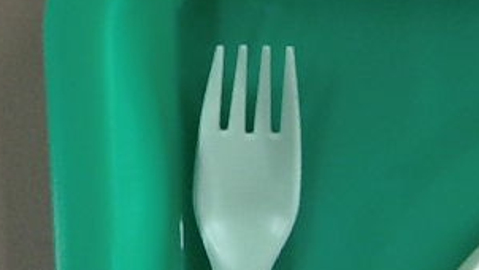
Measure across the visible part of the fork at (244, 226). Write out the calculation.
True size ≈ 2.4 cm
Edges: (197, 226), (292, 226)
Size in the image = 292 - 197 = 95 px
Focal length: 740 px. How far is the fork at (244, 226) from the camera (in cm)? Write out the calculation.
Distance from the camera = focal length · true size / size in the image = 740 · 2.4 / 95 = 18.7 cm
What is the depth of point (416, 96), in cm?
19.2
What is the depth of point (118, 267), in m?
0.173
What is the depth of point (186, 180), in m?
0.195
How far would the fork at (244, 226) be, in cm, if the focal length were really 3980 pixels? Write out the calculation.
Distance from the camera = focal length · true size / size in the image = 3980 · 2.4 / 95 = 100.5 cm
